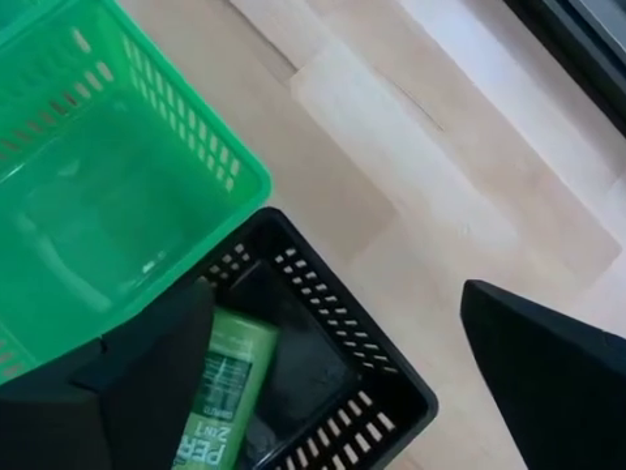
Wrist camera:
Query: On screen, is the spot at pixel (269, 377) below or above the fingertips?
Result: Below.
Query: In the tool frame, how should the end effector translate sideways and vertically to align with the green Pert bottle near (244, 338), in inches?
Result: 1.5 in to the left, then 2.3 in down.
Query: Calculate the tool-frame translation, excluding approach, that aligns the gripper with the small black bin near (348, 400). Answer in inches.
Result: 0.4 in to the right, then 3.9 in down.
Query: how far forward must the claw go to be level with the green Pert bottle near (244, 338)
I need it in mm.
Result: Approximately 70 mm.
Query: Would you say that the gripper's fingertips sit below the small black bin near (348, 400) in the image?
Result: No.
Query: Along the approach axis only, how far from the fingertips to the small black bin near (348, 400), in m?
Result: Approximately 0.077 m.
